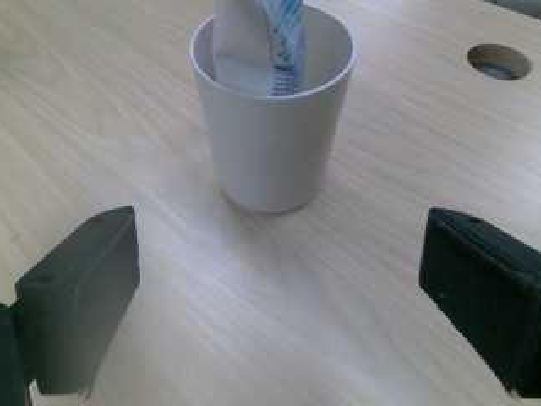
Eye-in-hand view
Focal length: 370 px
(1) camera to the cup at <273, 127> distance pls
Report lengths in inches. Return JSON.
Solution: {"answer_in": 6}
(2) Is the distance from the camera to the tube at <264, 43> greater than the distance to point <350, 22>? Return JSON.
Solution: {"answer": false}
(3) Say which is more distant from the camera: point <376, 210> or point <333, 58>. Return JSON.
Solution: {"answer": "point <376, 210>"}
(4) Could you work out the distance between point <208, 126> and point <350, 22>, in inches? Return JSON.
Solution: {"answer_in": 9}
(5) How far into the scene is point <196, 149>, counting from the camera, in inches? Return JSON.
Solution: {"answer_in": 10}
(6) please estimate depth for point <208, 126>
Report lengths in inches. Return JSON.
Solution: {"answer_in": 7}
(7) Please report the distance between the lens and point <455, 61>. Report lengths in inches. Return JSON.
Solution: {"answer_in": 13}
